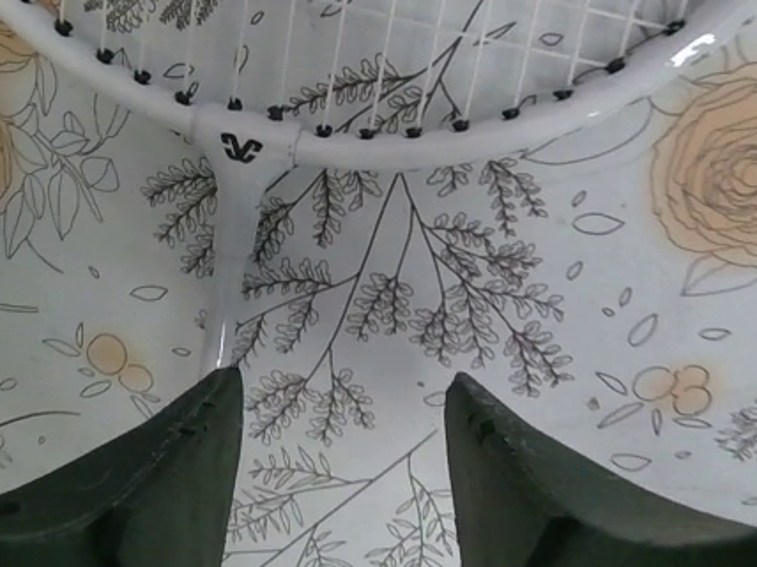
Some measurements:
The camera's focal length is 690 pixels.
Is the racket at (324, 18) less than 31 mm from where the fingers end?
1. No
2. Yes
1. No
